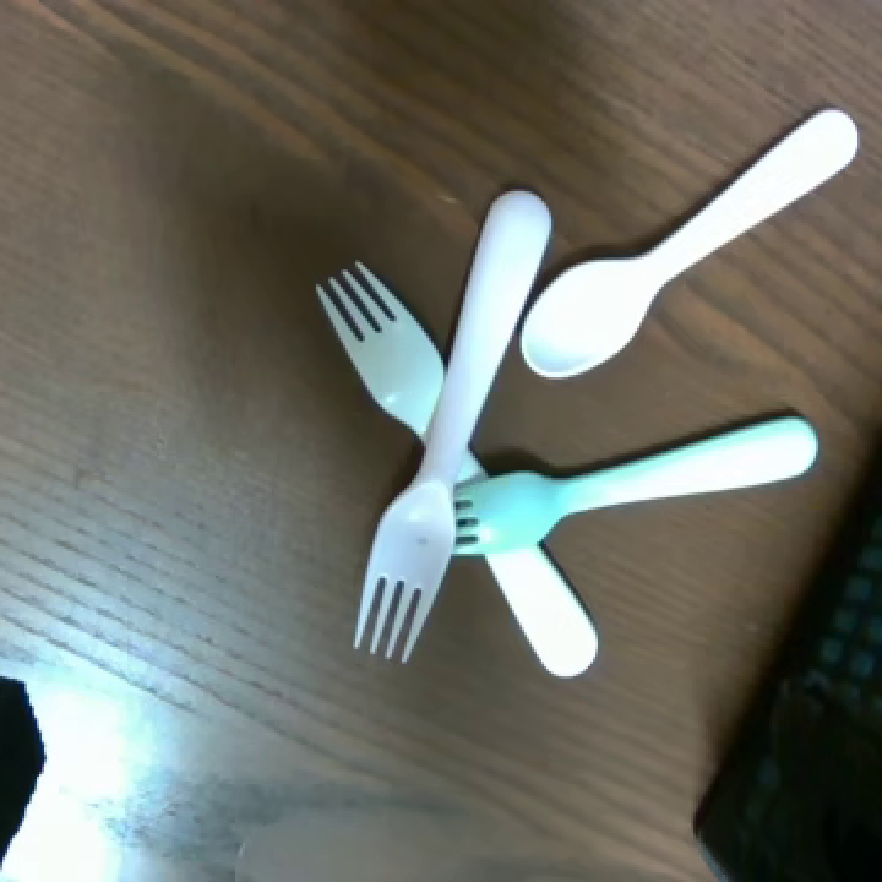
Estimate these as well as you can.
sideways offset of the mint-green plastic fork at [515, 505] from fingertips (cm; positive means left):
-4.0
tool tip to the mint-green plastic fork along axis (cm):
15.8
